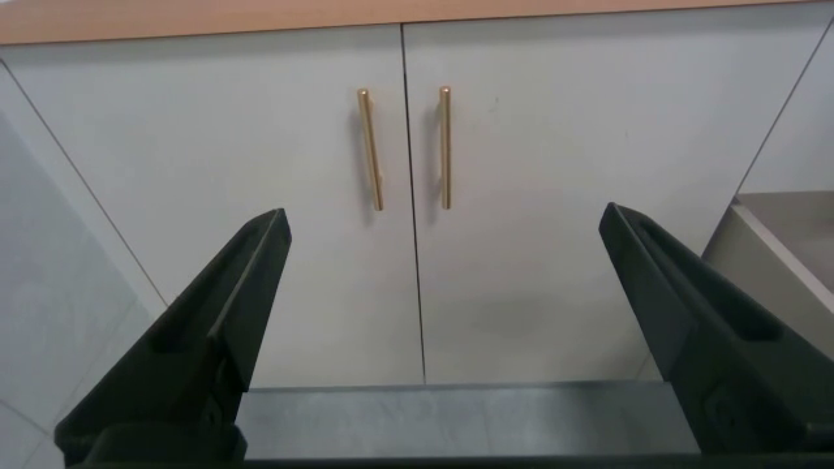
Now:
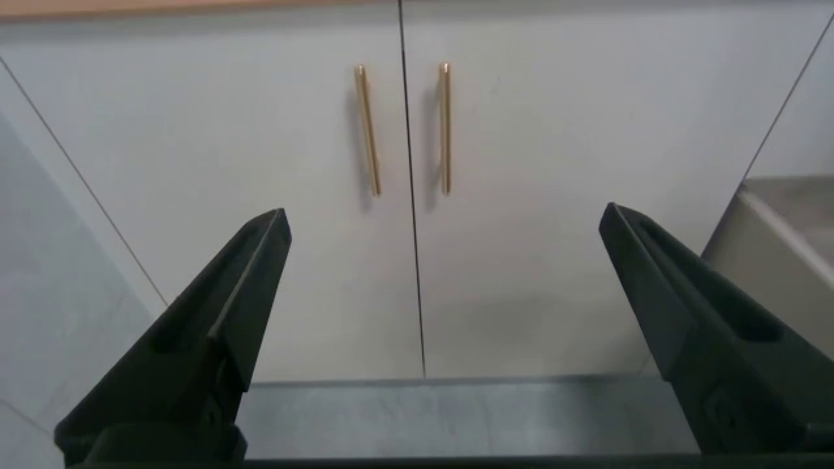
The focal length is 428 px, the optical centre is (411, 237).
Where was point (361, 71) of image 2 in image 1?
[364, 95]
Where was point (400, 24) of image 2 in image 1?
[402, 49]
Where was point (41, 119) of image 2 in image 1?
[53, 136]
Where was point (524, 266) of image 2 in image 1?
[522, 276]
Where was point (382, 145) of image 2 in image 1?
[384, 161]
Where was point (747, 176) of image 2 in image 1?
[740, 190]
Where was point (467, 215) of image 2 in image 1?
[466, 228]
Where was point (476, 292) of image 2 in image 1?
[475, 301]
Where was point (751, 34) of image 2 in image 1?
[742, 58]
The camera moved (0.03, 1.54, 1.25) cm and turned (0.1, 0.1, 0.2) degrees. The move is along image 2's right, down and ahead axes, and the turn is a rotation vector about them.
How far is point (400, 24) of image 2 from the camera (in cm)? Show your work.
Same point in image 1: (402, 49)
Lens distortion: small
Corrected for the turn = (402, 49) rotated by (-0.1, -0.1, -0.2) degrees = (401, 50)
Disparity in y = 50 - 24 = 26 px
Pixels from centre = 50 - 237 = -187 px
Depth = (focal length * move down - pixels from centre * move ahead) / disparity = (428 * 1.54 - (-187) * 1.25) / 26 = (659.12 - (-233.75)) / 26 = 892.87 / 26 = 34.3 cm
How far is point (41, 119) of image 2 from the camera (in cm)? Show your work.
Same point in image 1: (53, 136)
Lens distortion: small
Corrected for the turn = (53, 136) rotated by (-0.1, -0.1, -0.2) degrees = (52, 138)
Disparity in y = 138 - 119 = 19 px
Pixels from centre = 138 - 237 = -99 px
Depth = (focal length * move down - pixels from centre * move ahead) / disparity = (428 * 1.54 - (-99) * 1.25) / 19 = (659.12 - (-123.75)) / 19 = 782.87 / 19 = 41.2 cm
